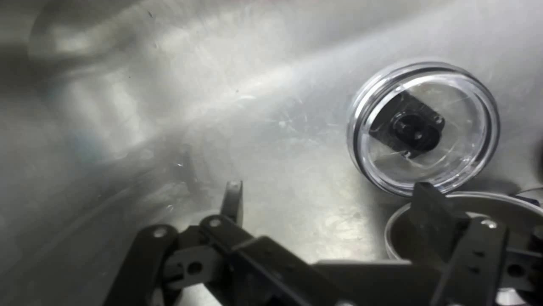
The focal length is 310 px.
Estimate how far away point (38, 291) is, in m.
0.16
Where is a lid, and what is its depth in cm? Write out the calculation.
Pixel: (423, 128)
Endpoints: (347, 135), (498, 121)
Apparent size = √((498 − 347)² + (135 − 121)²) = 152 px
True size ≈ 9.1 cm
Distance from the camera = focal length × true size ÷ apparent size = 310 × 9.1 ÷ 152 = 18.6 cm
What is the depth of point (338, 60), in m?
0.19
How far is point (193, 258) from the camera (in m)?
0.11
